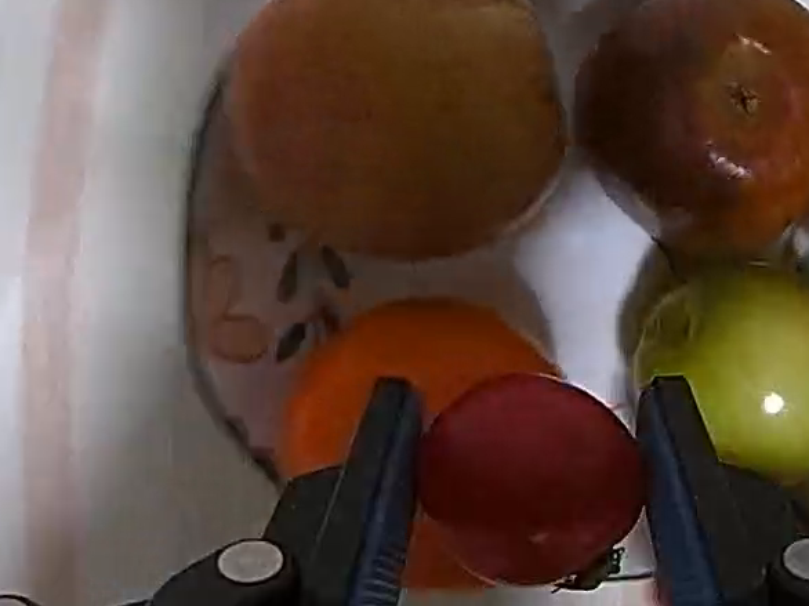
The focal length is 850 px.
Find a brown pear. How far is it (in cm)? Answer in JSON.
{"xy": [394, 98], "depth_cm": 14.8}
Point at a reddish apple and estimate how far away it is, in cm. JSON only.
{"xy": [711, 109], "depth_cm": 17.2}
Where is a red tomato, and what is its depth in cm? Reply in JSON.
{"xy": [532, 479], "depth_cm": 10.7}
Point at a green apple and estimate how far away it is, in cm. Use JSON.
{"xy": [759, 367], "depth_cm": 17.6}
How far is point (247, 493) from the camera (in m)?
0.195
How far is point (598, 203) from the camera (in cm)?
22.2
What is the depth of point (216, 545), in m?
0.191
